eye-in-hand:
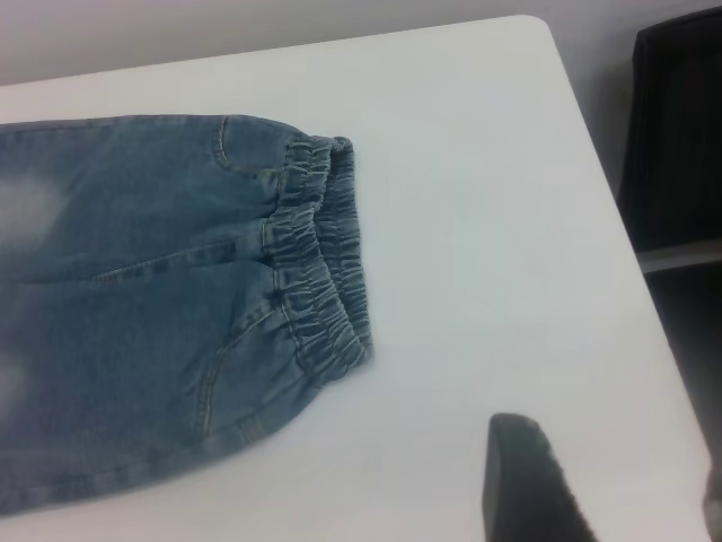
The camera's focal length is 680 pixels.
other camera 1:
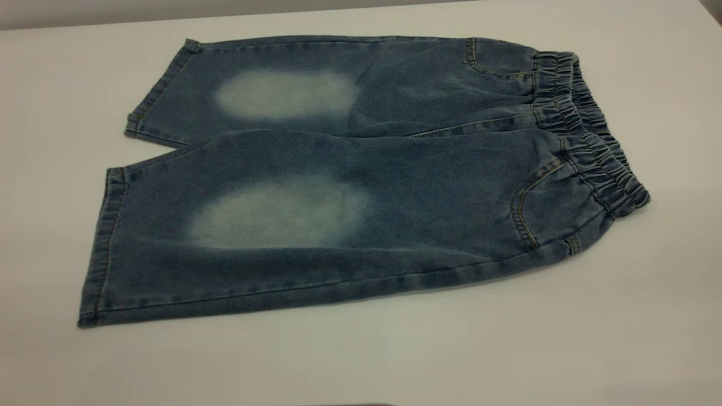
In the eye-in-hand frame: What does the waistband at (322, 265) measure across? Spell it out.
sixty-eight millimetres
